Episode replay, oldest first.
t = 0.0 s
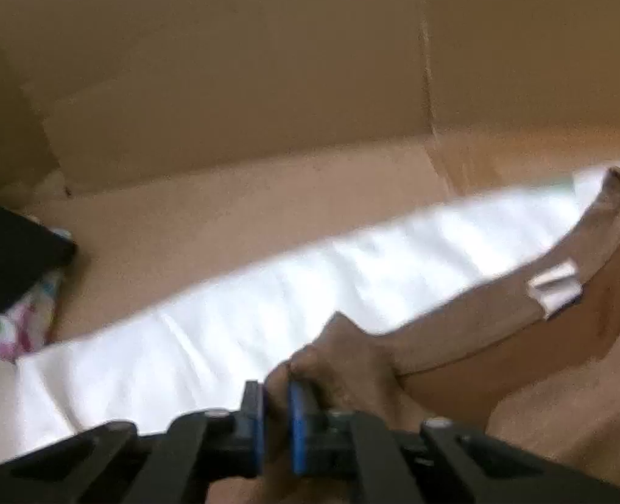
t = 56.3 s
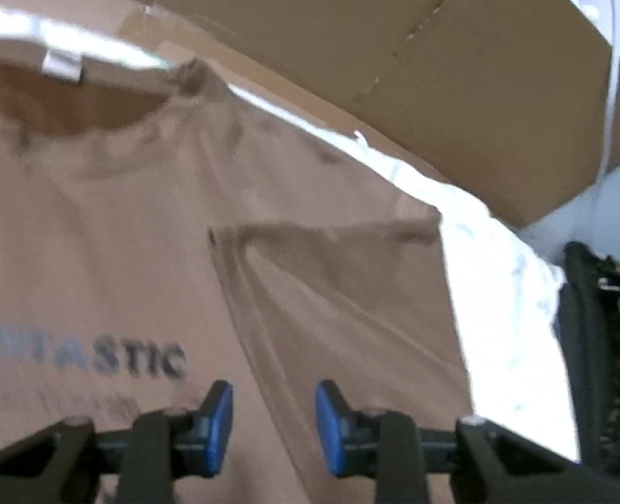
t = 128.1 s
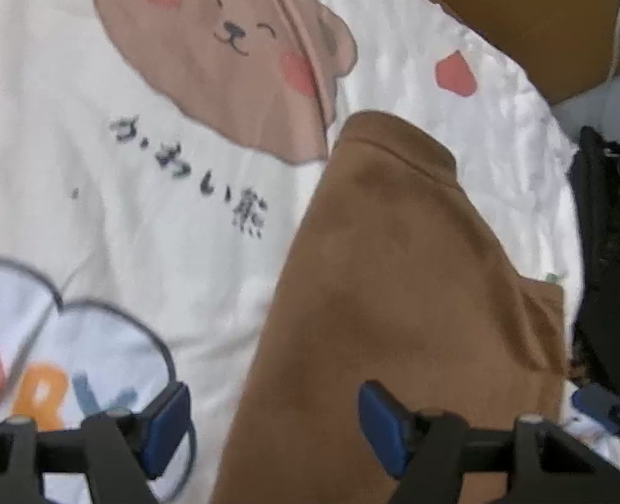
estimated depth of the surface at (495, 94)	44.2 centimeters.
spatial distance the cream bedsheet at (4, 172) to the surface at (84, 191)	4.2 centimeters.
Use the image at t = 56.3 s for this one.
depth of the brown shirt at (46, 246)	18.0 centimeters.
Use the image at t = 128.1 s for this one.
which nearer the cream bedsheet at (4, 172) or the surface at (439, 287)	The cream bedsheet at (4, 172).
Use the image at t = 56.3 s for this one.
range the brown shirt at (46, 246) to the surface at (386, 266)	20.1 centimeters.
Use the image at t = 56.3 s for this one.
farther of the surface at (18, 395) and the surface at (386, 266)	The surface at (386, 266).
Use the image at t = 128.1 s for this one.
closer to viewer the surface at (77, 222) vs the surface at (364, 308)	The surface at (77, 222).
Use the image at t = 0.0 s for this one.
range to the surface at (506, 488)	6.2 centimeters.
